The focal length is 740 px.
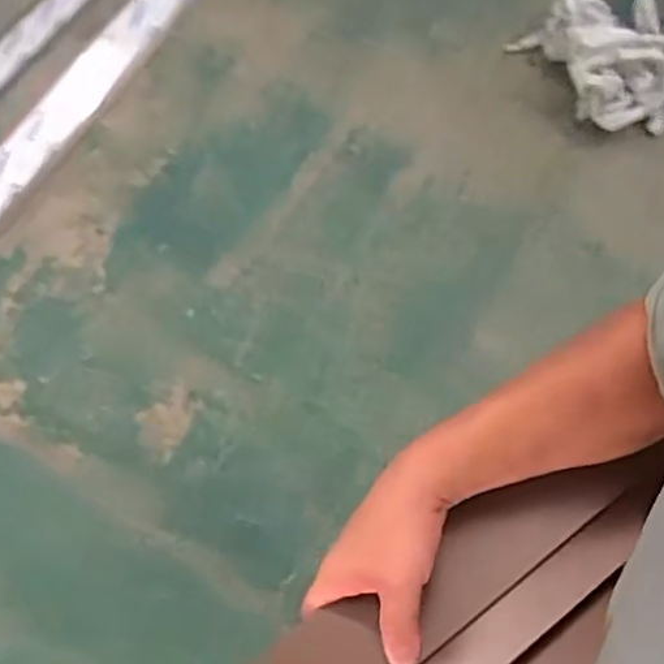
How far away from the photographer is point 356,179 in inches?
71.45

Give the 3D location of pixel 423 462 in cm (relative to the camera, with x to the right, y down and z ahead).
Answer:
(6.2, 8.9, 49.5)

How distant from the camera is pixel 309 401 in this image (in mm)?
1559

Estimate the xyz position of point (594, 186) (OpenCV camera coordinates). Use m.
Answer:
(0.614, -0.339, 1.707)

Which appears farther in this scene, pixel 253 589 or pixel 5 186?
pixel 253 589

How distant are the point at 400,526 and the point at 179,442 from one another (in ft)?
3.60

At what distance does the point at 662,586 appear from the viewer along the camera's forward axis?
0.33m

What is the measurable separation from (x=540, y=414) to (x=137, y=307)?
1.29 metres

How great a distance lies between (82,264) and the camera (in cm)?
171.1

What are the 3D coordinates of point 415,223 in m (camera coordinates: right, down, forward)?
(0.195, -0.249, 1.706)

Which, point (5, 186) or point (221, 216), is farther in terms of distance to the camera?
point (221, 216)

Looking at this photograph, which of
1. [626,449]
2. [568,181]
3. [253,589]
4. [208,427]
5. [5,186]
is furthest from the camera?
[568,181]

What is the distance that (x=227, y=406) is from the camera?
1.56 m

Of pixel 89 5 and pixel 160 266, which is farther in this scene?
pixel 160 266

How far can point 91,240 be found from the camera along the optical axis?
68.23 inches

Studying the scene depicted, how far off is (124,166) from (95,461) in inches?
29.20

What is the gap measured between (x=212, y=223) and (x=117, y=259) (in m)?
0.24

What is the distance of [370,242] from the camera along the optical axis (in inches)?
65.71

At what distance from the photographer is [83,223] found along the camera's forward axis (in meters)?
1.79

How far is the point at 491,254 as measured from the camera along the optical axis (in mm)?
1681

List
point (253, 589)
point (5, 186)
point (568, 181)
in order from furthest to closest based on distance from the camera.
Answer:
point (568, 181)
point (253, 589)
point (5, 186)

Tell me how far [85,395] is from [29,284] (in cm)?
30.3

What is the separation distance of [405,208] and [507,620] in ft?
4.35
